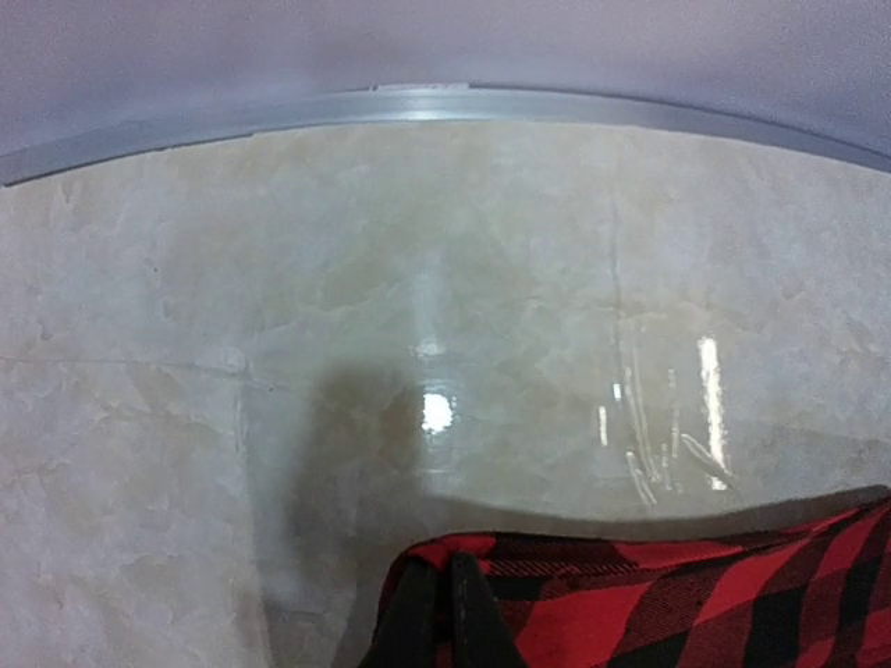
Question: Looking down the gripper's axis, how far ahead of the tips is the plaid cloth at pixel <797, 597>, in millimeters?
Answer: 19 mm.

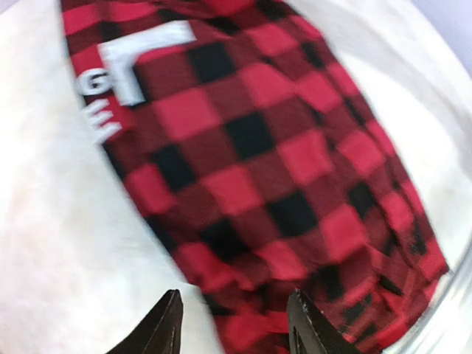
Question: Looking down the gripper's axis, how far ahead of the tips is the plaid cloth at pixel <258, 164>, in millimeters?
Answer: 122 mm.

